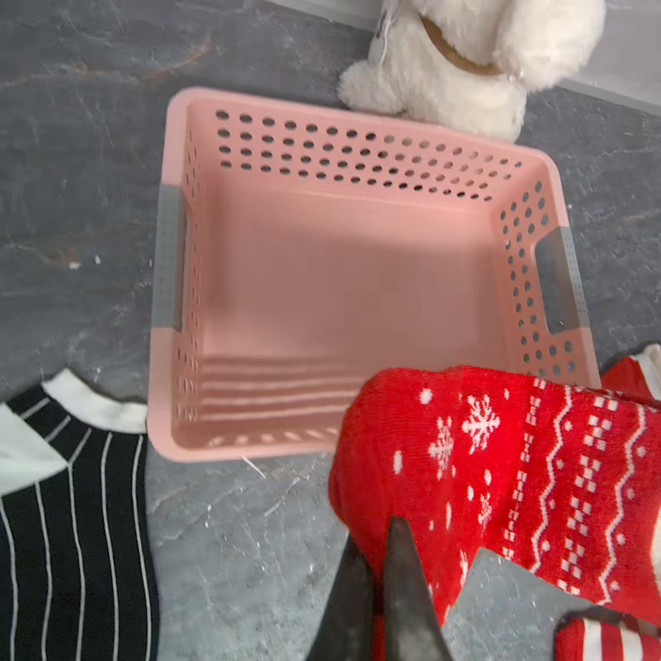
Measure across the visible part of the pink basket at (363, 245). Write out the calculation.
Actual span ~ 29.2 cm
Edge pixels: (155, 273), (581, 292)
Span in the image = sqrt((581 - 155)**2 + (292 - 273)**2) = 426 px
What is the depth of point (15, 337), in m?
0.25
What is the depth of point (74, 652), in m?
0.21
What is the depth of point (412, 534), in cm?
8.7
